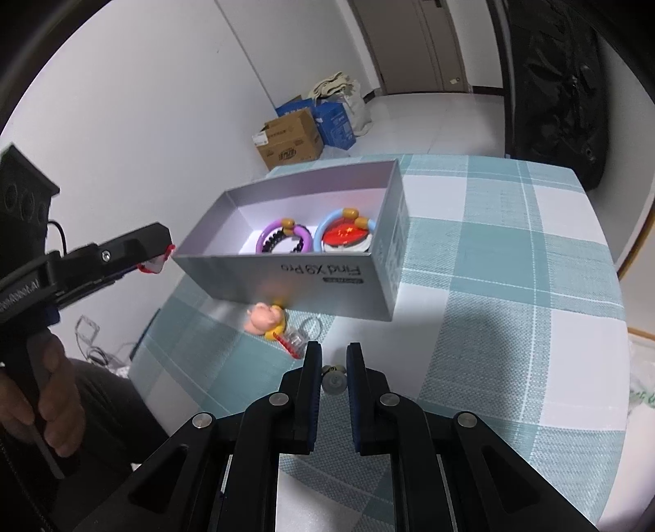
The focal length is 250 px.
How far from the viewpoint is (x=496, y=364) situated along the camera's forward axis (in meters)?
0.116

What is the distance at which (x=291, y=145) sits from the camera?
0.996 m

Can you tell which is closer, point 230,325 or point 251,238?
point 230,325

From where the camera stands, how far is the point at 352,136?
128.9 cm

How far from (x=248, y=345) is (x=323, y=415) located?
84 mm

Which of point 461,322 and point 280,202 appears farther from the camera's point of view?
point 280,202

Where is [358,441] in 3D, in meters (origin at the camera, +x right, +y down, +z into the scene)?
(0.007, 0.047, 0.064)

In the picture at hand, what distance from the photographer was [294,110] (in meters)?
1.076

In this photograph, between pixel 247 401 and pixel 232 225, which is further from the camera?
pixel 232 225

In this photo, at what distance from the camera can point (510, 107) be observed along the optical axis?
57.9 cm

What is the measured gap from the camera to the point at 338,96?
112.1cm

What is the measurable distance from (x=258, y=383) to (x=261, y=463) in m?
0.119

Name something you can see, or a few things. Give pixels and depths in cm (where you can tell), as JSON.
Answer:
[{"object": "small round charm", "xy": [335, 383], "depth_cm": 11.2}, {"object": "purple ring", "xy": [283, 237]}, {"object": "pink pig toy", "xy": [264, 319], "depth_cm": 17.0}, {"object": "table", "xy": [512, 327], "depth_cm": 12.4}, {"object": "red frill", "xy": [293, 342], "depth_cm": 15.7}, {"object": "blue ring", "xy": [346, 225]}]

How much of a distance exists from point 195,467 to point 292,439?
0.100ft

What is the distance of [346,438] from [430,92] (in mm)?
2580

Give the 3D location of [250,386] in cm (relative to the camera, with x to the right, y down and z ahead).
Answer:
(-6.0, 7.3, 16.2)

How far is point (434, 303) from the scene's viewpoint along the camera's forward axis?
0.510 feet

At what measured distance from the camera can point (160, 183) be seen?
29.73 inches
